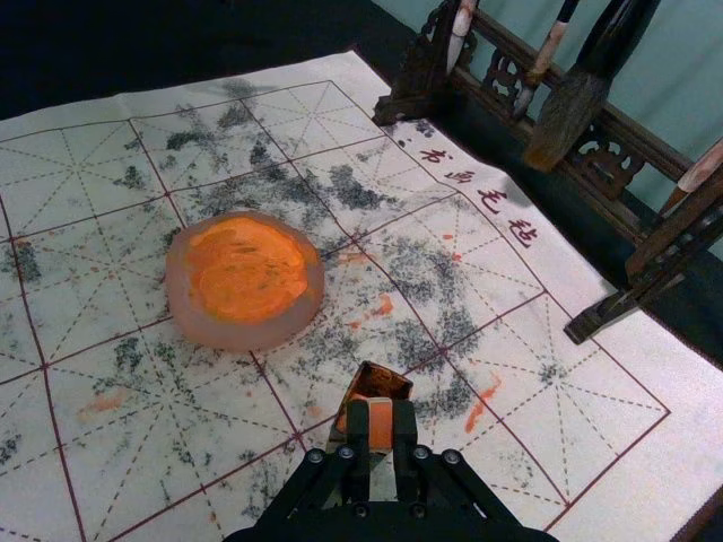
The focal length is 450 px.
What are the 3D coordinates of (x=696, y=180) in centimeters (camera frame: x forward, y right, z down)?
(23.0, 17.6, -4.8)

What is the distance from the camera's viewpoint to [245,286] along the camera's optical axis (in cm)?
26.5

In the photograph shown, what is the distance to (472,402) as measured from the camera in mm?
250

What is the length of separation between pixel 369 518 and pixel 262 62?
454mm

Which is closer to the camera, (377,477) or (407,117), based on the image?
(377,477)

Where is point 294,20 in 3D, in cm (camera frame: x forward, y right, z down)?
(51.7, -7.5, -29.3)

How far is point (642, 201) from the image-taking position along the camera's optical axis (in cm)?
38.8

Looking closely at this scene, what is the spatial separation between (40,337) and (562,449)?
0.292 metres

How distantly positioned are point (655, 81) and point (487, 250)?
0.204 m

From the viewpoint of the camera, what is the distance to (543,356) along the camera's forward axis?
0.899 feet

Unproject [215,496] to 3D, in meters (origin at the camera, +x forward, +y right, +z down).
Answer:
(0.205, -0.067, 0.105)

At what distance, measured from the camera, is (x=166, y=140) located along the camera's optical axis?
1.168ft

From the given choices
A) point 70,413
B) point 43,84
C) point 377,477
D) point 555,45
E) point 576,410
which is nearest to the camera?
point 377,477

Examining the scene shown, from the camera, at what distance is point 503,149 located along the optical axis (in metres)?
0.405

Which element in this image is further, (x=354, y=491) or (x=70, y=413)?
(x=70, y=413)

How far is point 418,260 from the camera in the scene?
0.301 m

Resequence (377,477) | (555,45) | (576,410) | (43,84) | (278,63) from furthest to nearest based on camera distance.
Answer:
1. (278,63)
2. (43,84)
3. (555,45)
4. (576,410)
5. (377,477)

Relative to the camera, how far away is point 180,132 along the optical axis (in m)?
0.365

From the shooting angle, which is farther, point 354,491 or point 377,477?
point 377,477

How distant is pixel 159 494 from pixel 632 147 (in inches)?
12.44

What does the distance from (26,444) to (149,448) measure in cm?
5.6

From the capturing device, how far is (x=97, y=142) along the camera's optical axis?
0.342 metres

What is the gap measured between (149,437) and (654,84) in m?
0.435
